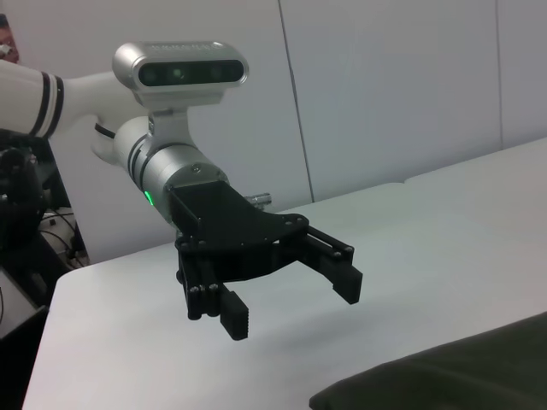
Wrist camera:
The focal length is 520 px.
Q: Estimate depth: the point at <0, 377>.
A: 69.4 centimeters
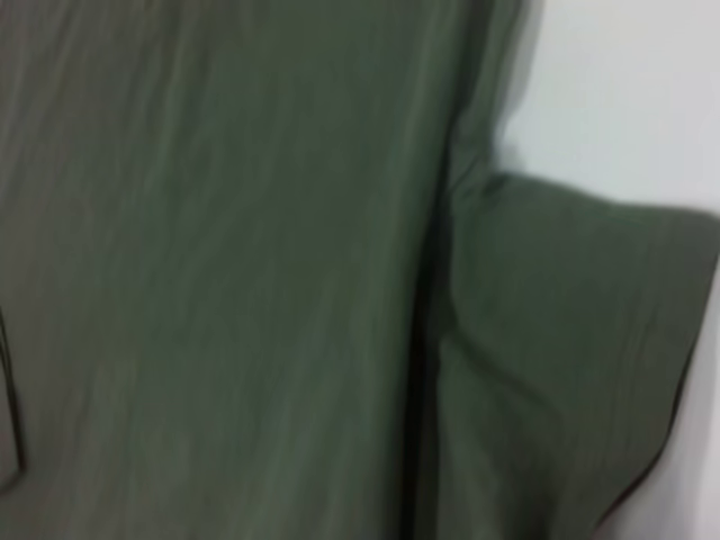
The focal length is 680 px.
Q: Estimate depth: the point at <638, 124>.
A: 23.8 centimeters
